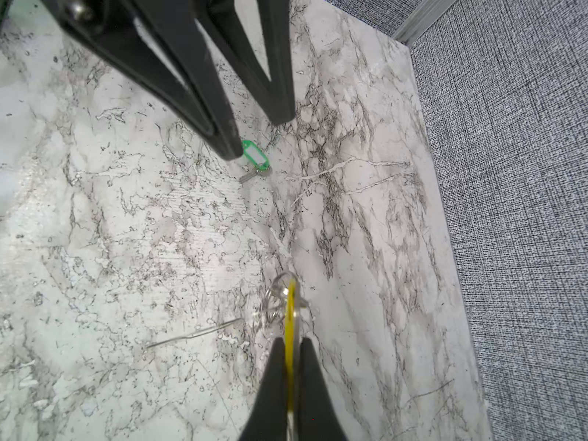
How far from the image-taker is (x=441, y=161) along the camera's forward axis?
58.4 centimetres

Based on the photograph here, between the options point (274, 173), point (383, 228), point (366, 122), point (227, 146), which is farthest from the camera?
point (366, 122)

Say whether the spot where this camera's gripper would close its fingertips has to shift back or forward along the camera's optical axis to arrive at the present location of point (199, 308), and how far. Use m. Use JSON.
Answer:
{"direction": "forward", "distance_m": 0.183}

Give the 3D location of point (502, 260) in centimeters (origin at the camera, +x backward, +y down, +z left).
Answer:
(-48.0, 7.2, -40.5)

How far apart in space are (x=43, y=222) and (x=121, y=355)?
5.44 inches

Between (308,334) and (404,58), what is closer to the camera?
(308,334)

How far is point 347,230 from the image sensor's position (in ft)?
1.318

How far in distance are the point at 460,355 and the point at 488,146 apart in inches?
15.47

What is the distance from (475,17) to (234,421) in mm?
830

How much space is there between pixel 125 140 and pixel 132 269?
138 mm

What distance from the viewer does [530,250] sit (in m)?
0.445

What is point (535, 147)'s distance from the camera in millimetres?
443

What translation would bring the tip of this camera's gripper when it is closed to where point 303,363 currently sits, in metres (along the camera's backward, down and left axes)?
(0.017, -0.005, -0.003)

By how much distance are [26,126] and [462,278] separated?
0.722 meters

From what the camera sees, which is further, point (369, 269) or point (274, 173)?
point (369, 269)

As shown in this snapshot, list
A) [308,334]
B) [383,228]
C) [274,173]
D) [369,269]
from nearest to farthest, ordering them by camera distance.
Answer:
[308,334]
[274,173]
[369,269]
[383,228]

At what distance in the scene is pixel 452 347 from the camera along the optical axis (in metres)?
0.451

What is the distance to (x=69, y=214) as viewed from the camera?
245 millimetres

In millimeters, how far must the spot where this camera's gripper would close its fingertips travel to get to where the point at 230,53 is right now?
131

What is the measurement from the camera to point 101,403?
227 mm

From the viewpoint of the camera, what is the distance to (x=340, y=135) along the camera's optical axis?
44.6 cm

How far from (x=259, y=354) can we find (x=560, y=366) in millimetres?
494

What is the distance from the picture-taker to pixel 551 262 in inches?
16.58

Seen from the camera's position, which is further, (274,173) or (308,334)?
(274,173)

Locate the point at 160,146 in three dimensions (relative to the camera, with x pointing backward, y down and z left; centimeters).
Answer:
(-29.8, -8.4, 16.2)

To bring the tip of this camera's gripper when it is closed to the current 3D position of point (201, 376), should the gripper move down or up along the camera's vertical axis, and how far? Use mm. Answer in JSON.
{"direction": "down", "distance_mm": 106}

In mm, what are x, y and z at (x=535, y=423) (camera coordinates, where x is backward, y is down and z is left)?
(-428, 321, -411)
